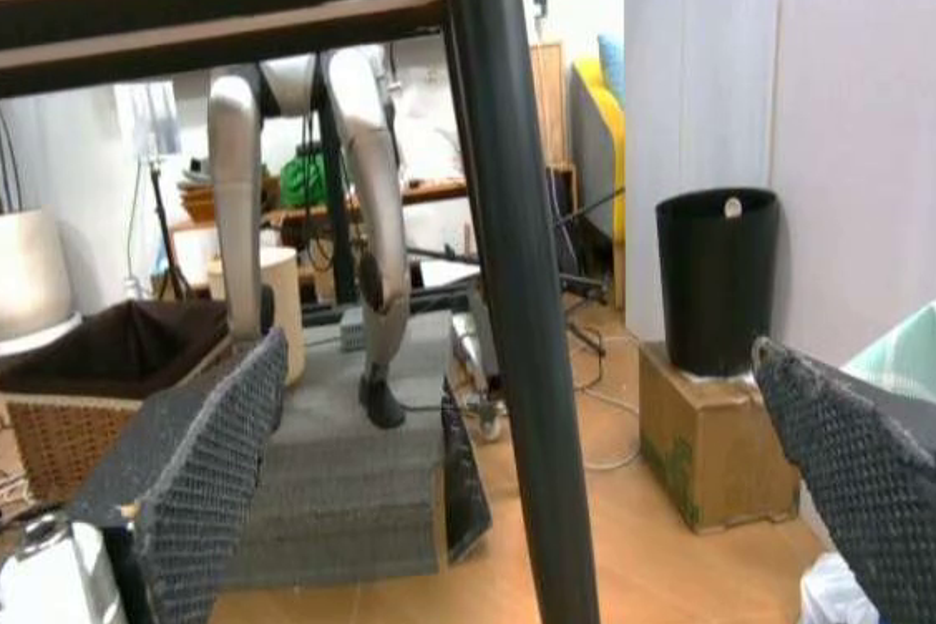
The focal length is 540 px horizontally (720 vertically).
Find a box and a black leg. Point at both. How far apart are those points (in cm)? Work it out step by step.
Box: at (707, 437), depth ≈ 94.6 cm
Black leg: at (511, 213), depth ≈ 34.0 cm
Gap across the image ≈ 44.8 cm
Depth gap = 94.6 − 34.0 = 60.6 cm
Straight-line distance = √(gap across the image² + depth gap²) = √(44.8² + 60.6²) = 75.4 cm
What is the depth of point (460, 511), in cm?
104.2
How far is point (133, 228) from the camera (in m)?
2.530
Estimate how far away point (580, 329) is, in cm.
189.1
